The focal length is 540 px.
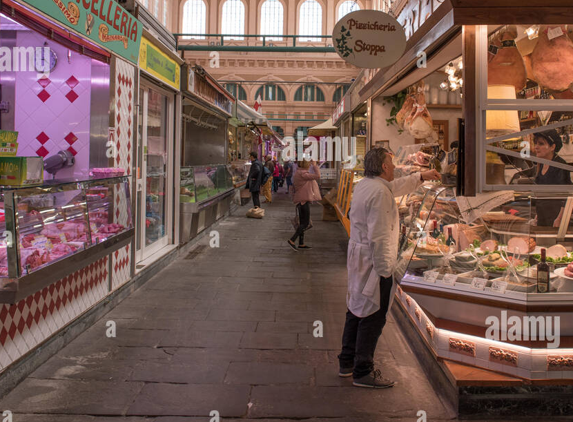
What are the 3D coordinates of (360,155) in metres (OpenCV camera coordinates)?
(1.67, -1.26, 12.09)

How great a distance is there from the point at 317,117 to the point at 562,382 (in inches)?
1282

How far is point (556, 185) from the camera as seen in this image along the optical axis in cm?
359

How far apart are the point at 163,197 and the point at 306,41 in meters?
28.2

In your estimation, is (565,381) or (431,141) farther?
(431,141)

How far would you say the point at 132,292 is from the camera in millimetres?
6495

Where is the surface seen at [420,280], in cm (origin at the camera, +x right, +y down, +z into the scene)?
(96, 49, 386)

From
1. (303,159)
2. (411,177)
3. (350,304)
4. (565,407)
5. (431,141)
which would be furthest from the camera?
(303,159)

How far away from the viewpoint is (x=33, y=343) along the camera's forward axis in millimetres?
4158

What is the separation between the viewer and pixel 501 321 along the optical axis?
3.43 m

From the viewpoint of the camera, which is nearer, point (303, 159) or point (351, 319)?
point (351, 319)

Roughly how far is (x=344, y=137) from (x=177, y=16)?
2462cm

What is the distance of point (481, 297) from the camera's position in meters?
3.50

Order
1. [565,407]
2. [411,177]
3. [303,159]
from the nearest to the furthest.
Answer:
1. [565,407]
2. [411,177]
3. [303,159]

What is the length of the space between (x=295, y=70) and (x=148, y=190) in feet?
94.8

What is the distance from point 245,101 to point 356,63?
3033 centimetres

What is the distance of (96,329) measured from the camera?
17.0 ft

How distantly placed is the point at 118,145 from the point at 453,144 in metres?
3.70

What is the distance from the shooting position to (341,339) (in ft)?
16.2

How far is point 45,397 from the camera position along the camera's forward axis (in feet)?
12.1

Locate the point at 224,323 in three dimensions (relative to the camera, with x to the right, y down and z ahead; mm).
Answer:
(-594, 1092, 5383)

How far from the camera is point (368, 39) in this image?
4781mm

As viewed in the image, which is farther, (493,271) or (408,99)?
(408,99)
